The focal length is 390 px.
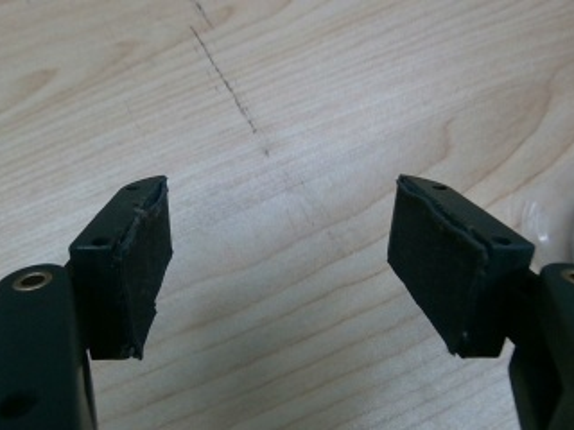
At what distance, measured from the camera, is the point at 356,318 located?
12.7 cm

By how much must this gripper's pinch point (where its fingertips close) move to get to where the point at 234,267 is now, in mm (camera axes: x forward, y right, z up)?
(22, -14, -22)

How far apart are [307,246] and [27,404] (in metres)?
0.098

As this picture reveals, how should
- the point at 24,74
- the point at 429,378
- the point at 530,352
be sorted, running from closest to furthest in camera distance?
the point at 530,352 → the point at 429,378 → the point at 24,74

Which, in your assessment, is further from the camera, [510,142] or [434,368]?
[510,142]

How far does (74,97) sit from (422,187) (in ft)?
0.449

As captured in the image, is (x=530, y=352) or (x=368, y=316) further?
(x=368, y=316)

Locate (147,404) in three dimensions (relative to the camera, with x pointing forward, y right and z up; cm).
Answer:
(11.1, -4.1, -5.6)

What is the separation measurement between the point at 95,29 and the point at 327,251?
14.1cm

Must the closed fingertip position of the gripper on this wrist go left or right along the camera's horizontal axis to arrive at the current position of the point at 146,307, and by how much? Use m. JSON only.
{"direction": "left", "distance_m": 0.027}

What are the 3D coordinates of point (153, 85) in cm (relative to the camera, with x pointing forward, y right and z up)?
(15.6, -5.5, 5.4)

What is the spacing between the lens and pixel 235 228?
0.135 metres

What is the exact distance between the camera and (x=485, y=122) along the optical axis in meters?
0.161

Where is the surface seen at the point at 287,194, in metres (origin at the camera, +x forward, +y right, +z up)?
(0.142, 0.000, 0.007)

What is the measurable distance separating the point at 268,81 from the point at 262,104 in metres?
0.012

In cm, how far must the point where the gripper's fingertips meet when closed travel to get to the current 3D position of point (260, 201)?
3.2

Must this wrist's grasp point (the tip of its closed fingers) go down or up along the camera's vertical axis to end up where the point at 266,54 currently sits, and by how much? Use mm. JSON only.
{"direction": "up", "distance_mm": 64}

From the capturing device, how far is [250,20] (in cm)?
17.4

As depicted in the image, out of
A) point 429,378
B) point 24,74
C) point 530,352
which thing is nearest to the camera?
point 530,352

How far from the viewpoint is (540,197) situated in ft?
0.490

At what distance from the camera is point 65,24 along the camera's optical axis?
0.166 meters

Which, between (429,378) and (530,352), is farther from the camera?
(429,378)

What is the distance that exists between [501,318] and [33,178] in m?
0.150

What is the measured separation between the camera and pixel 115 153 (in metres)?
0.142

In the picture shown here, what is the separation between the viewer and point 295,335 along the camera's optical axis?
12.3 centimetres

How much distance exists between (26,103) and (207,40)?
79 millimetres

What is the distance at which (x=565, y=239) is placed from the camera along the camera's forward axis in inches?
5.65
